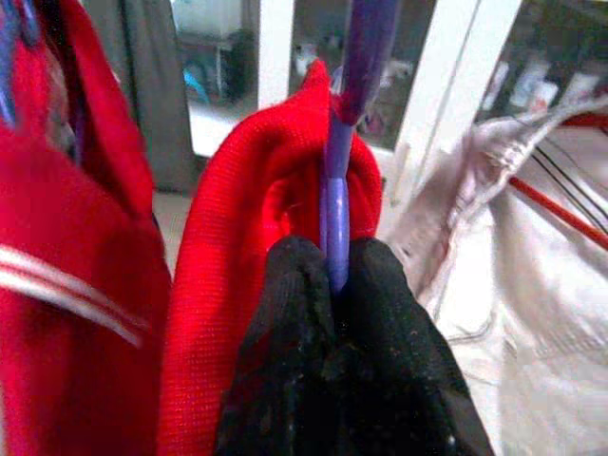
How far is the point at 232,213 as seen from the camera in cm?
11.0

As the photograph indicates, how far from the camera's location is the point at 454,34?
59.4 cm

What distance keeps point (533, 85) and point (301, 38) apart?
0.413m

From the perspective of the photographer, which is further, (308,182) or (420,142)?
(420,142)

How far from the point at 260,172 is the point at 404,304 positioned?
0.063 meters

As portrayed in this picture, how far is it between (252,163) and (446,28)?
1.990 ft

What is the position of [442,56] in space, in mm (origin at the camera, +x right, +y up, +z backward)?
(226, 272, -621)

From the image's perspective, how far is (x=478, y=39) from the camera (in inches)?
23.33

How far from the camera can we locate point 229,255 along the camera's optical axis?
0.353ft

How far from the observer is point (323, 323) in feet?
0.216

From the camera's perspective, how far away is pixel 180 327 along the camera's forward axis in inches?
3.87

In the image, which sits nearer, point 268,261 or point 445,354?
point 445,354

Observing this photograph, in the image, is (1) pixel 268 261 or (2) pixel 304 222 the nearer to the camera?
(1) pixel 268 261

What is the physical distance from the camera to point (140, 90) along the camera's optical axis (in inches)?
40.46

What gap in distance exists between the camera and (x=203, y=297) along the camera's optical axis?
0.100 m

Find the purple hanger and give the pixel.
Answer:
[347, 113]

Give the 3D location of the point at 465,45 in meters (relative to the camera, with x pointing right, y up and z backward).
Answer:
(0.257, 0.282, -0.602)

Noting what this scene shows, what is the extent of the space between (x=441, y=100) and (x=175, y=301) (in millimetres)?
668
